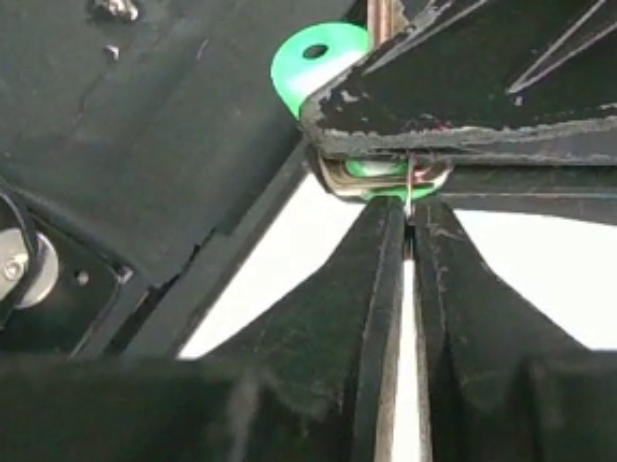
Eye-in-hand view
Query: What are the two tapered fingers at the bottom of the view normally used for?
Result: They are normally used for grasping and holding objects.
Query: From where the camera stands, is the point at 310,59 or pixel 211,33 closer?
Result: From the camera's viewpoint, the closer of the point at 310,59 and pixel 211,33 is the point at 310,59.
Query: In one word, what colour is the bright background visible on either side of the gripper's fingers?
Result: White
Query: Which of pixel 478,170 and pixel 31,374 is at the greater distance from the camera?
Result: When pixel 478,170 and pixel 31,374 are compared by camera distance, the farther is pixel 478,170.
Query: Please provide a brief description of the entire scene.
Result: Two dark, tapered gripper fingers extend from the bottom of the view towards a scuffed black part with a bright green piece and some shiny metal beside it. The green piece has a hole in it, and other dark mechanical parts are visible on the left. Bright white areas show between the dark parts.
